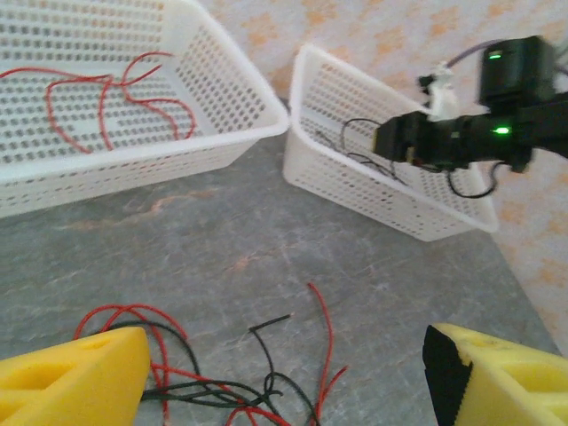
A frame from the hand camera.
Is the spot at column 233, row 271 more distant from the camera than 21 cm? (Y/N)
Y
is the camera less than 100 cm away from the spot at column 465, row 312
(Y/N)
Y
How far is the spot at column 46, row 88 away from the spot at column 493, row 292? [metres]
Somewhere around 0.720 m.
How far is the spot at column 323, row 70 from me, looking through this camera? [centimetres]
That's 58.9 cm.
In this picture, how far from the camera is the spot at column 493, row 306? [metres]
It's roughly 0.566 m from the lens.
